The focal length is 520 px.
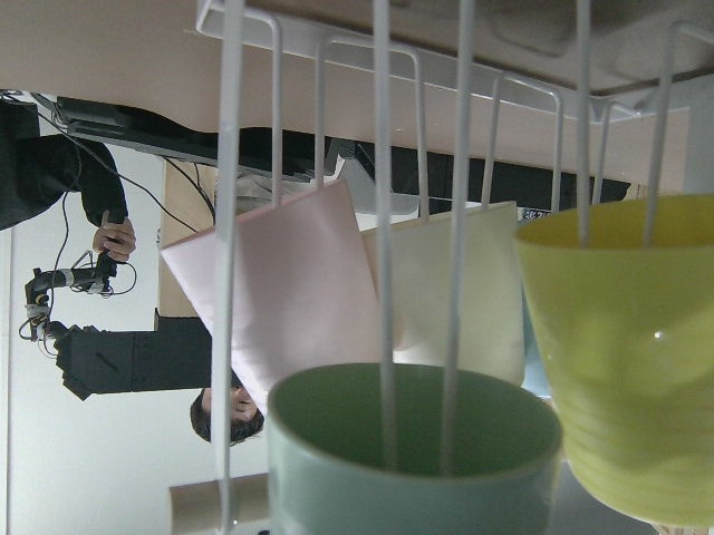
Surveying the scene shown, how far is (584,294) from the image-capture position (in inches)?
5.33

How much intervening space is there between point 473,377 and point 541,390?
101 mm

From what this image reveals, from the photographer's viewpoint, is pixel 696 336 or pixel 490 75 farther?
pixel 490 75

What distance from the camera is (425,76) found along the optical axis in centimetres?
24.5

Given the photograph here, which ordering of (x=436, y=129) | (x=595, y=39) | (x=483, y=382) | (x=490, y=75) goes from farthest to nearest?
(x=436, y=129) → (x=490, y=75) → (x=595, y=39) → (x=483, y=382)

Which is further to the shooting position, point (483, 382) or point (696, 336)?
point (483, 382)

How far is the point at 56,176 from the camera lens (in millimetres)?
1314

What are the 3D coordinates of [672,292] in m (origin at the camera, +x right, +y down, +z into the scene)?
(0.073, 0.005, 0.120)

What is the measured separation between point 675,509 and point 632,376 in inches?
1.58

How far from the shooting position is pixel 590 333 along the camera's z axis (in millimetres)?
138

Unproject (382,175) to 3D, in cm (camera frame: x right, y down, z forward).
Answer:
(0.6, -2.4, 12.8)

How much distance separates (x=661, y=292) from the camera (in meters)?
0.12

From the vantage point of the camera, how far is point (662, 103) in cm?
17.1

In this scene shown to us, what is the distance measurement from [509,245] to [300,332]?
0.311ft

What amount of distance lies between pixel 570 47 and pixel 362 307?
0.484 ft

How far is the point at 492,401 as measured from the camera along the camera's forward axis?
0.510 feet

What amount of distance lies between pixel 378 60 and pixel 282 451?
0.09m

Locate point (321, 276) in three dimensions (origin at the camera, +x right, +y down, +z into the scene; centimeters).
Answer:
(-1.2, 0.2, 18.1)

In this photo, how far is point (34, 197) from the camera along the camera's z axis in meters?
1.32

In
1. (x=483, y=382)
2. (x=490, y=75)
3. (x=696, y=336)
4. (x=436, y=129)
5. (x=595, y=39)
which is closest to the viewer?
(x=696, y=336)

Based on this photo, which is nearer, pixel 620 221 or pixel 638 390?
pixel 638 390

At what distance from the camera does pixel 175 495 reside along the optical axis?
0.15 metres

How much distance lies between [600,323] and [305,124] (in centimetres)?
35.9
